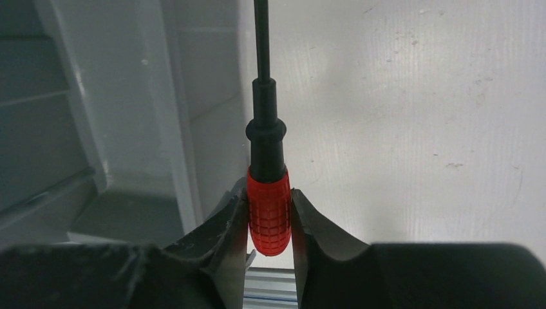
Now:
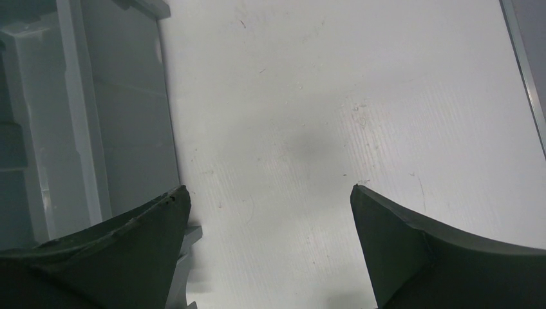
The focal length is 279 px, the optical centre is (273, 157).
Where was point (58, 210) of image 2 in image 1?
[107, 138]
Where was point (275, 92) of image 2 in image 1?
[379, 43]
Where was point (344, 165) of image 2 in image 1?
[439, 144]
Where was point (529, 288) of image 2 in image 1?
on the gripper
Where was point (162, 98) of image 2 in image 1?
[233, 34]
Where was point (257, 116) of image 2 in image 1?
[347, 70]
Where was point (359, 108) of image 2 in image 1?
[482, 82]
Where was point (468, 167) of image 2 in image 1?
out of view
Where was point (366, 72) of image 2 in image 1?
[513, 34]
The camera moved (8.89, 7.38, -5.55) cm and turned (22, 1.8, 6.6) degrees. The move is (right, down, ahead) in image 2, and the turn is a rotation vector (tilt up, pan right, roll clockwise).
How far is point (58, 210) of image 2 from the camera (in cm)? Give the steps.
Same point in image 1: (107, 138)
Lens distortion: small
With the camera's turn undone = (107, 138) rotated by (-22, -1.8, -6.6) degrees = (89, 271)
Shift in y = 271 - 210 = 61 px
Pixels from centre = 271 - 157 = 114 px
Depth = (focal length · move down - pixels from centre · move ahead) / shift = (279 · 7.38 - 114 · (-5.55)) / 61 = (2059.02 - (-632.7)) / 61 = 2691.72 / 61 = 44.1 cm
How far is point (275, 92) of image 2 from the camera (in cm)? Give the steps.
Same point in image 1: (379, 43)
Lens distortion: small
With the camera's turn undone = (379, 43) rotated by (-22, -1.8, -6.6) degrees = (354, 147)
Shift in x = 354 - 275 = 79 px
Pixels from centre = 354 - 273 = 81 px
Depth = (focal length · move right - pixels from centre · move ahead) / shift = (279 · 8.89 - 81 · (-5.55)) / 79 = (2480.31 - (-449.55)) / 79 = 2929.86 / 79 = 37.1 cm
